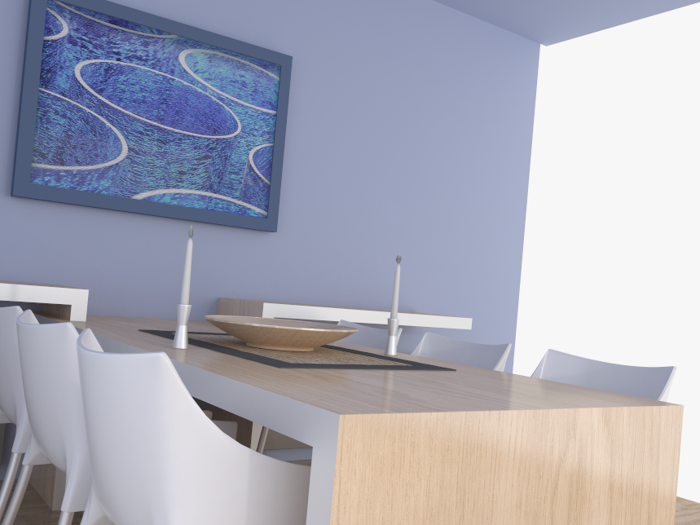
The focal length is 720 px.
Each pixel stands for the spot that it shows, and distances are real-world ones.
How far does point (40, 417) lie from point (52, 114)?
1.74m

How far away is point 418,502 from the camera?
1.25 metres

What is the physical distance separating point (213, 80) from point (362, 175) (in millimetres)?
1014

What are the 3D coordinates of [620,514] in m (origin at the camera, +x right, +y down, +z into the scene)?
(0.60, 0.56, 1.59)

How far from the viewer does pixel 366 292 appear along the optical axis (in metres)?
4.10

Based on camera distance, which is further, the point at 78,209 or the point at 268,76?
the point at 268,76

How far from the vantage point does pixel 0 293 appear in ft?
8.43

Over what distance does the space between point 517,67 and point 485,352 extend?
9.03 ft

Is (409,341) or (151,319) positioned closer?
(151,319)

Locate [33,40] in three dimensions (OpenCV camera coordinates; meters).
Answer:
(-1.31, -0.92, 2.99)

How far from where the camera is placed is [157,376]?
1.15 metres

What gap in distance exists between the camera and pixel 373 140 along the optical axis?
411 cm

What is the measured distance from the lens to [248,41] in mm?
3644

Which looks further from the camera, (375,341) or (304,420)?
(375,341)

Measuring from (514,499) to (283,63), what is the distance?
280 centimetres

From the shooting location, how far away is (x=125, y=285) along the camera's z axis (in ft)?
10.8

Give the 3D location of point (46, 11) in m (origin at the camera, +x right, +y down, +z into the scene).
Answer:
(-1.27, -1.05, 3.02)

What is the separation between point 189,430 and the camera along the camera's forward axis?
46.1 inches

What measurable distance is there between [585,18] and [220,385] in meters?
3.80

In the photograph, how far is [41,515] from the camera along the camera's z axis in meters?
2.61

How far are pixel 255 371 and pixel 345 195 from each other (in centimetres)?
246

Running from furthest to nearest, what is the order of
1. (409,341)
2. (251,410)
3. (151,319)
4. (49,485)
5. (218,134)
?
(409,341)
(218,134)
(151,319)
(49,485)
(251,410)

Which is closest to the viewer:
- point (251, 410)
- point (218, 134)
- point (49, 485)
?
point (251, 410)
